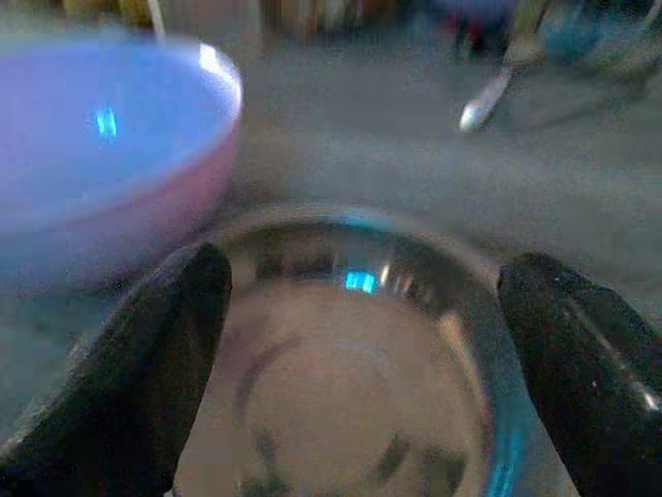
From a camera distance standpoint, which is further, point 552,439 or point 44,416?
point 552,439

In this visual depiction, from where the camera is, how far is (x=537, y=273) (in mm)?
84

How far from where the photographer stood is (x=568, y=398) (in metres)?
0.071

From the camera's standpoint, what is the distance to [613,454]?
0.061 metres

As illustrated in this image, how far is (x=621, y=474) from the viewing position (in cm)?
6.0

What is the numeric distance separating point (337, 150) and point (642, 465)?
9.62 inches

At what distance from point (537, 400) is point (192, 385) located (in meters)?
0.067

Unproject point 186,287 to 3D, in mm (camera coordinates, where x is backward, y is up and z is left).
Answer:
(-75, -8, 26)

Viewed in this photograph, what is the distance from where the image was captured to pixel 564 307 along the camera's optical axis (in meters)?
0.072

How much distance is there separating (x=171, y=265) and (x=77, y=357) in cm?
2.5

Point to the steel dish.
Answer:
[352,351]

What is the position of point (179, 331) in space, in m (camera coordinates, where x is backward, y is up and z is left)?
(-0.069, -0.014, 0.025)

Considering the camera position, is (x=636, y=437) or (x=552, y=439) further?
(x=552, y=439)

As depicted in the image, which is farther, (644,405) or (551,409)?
(551,409)

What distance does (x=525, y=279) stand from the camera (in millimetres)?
87

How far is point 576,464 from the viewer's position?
0.070m

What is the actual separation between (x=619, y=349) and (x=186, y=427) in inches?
2.81

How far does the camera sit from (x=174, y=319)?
67 millimetres
